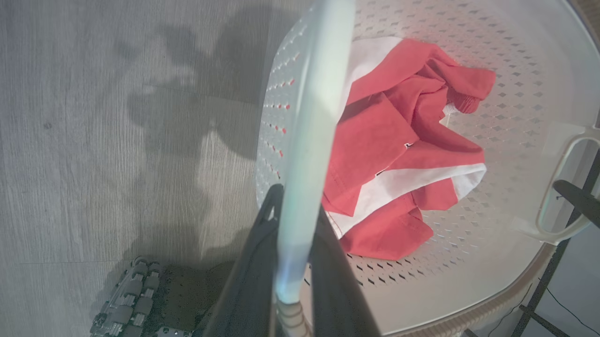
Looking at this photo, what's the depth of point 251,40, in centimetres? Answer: approximately 38.2 cm
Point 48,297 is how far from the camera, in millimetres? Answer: approximately 367 mm
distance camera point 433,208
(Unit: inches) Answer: approximately 8.5 in
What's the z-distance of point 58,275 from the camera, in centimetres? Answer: approximately 36.6 cm
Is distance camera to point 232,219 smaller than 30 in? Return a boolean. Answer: true
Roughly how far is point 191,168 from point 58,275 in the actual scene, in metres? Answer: approximately 0.289 m
